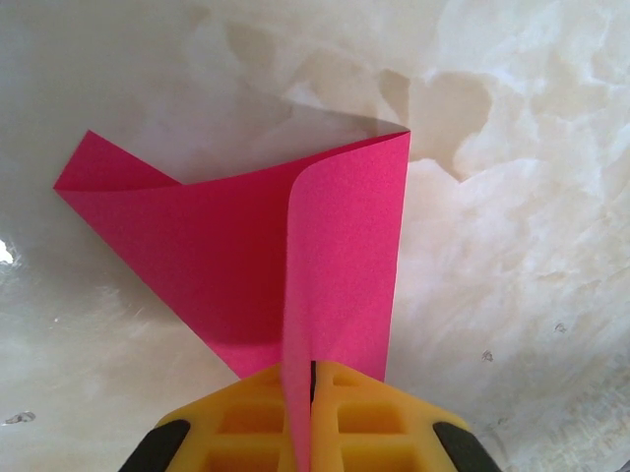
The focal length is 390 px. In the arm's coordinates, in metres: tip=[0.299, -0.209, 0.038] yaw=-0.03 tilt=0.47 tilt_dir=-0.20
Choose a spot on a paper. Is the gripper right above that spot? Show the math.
Paper: pixel (272, 260)
Spot straight below the gripper: (277, 325)
Gap right in the image ≈ -0.001 m
Gap up in the image ≈ 0.022 m
Image right, in the arm's axes = (cos(yaw), sin(yaw)) = (cos(-0.03), sin(-0.03)) = (1.000, -0.030)
Image up, in the arm's axes = (-sin(yaw), cos(yaw)) = (0.030, 1.000)
Move = gap right · image right + gap up · image up = -0.001 · (1.000, -0.030) + 0.022 · (0.030, 1.000) = (0.000, 0.022) m
Goal = tip + move = (0.299, -0.209) + (0.000, 0.022) = (0.299, -0.187) m
Length of the move = √(0.000² + 0.022²) = 0.022 m
Lined up (within 0.02 m)? 0.022 ≥ 0.02, so no
